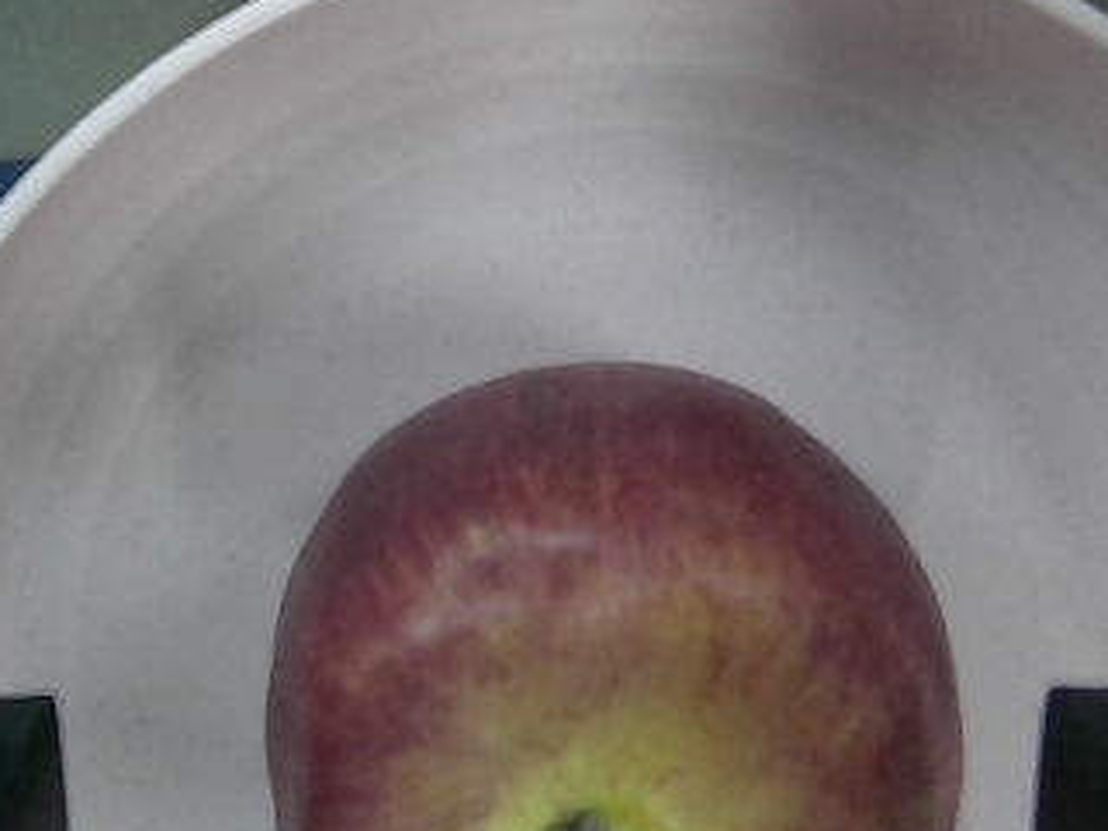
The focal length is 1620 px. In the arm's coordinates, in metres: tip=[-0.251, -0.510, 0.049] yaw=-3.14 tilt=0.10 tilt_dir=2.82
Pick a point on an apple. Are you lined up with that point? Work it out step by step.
Apple: at (611, 780)
Where the gripper would land: (546, 733)
Offset right in the image: about 0.004 m
Offset up in the image: about 0.001 m
Image right, in the arm's axes = (cos(yaw), sin(yaw)) = (cos(-3.14), sin(-3.14)) = (-1.000, -0.002)
Image up, in the arm's axes = (-sin(yaw), cos(yaw)) = (0.002, -1.000)
Move = offset right * image right + offset up * image up = 0.004 * (-1.000, -0.002) + 0.001 * (0.002, -1.000) = (-0.004, -0.001) m
New position = tip + move = (-0.251, -0.510) + (-0.004, -0.001) = (-0.255, -0.511) m
Distance to move = sqrt((-0.004)^2 + (-0.001)^2) = 0.004 m
Lined up (within 0.02 m)? 0.004 < 0.02, so yes
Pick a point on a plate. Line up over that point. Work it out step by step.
Plate: at (680, 105)
Where the gripper would land: (546, 733)
Offset right in the image: about 0.023 m
Offset up in the image: about 0.057 m
Image right, in the arm's axes = (cos(yaw), sin(yaw)) = (cos(-3.14), sin(-3.14)) = (-1.000, -0.002)
Image up, in the arm's axes = (-sin(yaw), cos(yaw)) = (0.002, -1.000)
Move = offset right * image right + offset up * image up = 0.023 * (-1.000, -0.002) + 0.057 * (0.002, -1.000) = (-0.023, -0.057) m
New position = tip + move = (-0.251, -0.510) + (-0.023, -0.057) = (-0.274, -0.567) m
Distance to move = sqrt((-0.023)^2 + (-0.057)^2) = 0.061 m
Already lined up (within 0.02 m)? 0.061 >= 0.02, so no
